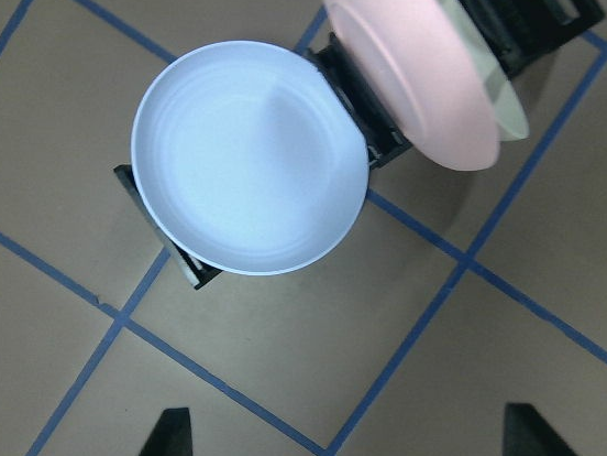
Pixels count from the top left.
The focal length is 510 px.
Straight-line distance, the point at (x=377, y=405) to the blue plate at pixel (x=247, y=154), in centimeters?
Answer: 27.4 cm.
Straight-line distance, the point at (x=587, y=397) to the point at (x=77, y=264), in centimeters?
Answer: 51.5 cm.
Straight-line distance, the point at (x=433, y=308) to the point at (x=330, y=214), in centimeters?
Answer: 14.5 cm.
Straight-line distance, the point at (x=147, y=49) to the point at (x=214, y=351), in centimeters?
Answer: 29.5 cm.
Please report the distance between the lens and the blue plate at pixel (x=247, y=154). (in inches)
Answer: 17.8 in.
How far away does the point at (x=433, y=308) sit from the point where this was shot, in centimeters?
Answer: 49.5 cm.
